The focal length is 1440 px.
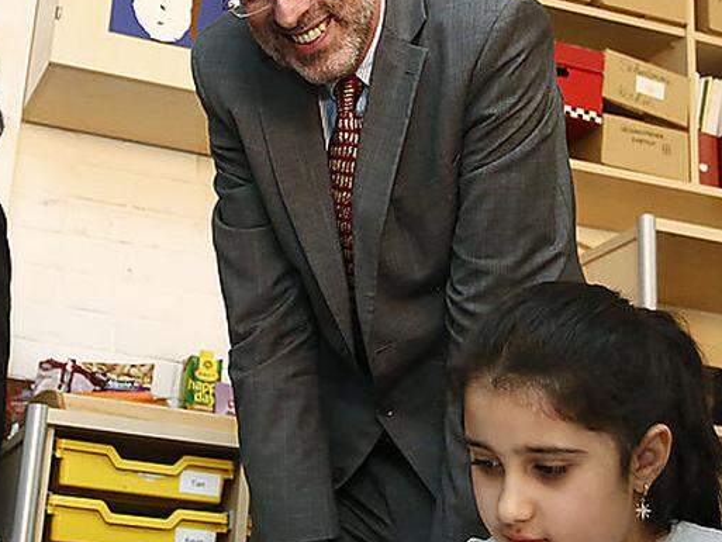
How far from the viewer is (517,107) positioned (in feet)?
5.80

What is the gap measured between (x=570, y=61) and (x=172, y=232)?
0.98 metres

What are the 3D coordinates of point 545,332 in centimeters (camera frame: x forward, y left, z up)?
(147, -19, -6)

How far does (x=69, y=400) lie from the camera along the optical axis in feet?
8.33

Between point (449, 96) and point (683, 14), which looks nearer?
point (449, 96)

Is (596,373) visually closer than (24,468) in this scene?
Yes

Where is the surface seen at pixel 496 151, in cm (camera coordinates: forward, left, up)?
(176, -17, 15)

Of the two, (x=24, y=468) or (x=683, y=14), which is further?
(x=683, y=14)

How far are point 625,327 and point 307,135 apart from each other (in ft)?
1.67

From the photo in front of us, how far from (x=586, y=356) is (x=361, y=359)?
0.40 metres

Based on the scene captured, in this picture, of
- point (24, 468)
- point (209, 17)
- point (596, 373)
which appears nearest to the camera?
point (596, 373)

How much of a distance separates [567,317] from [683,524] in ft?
0.80

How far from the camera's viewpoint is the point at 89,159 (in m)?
3.30

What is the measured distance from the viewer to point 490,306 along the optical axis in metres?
1.70

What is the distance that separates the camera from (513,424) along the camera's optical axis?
1.42 meters

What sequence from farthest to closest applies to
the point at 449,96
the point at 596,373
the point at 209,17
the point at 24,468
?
the point at 209,17
the point at 24,468
the point at 449,96
the point at 596,373

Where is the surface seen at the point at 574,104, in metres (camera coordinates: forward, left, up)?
(3.24, -0.48, 0.37)

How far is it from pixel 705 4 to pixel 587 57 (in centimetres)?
48

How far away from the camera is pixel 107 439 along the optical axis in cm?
265

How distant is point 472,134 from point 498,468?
1.62ft

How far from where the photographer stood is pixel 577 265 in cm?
186

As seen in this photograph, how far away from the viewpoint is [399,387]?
1.76 metres

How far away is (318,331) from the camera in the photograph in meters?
1.85
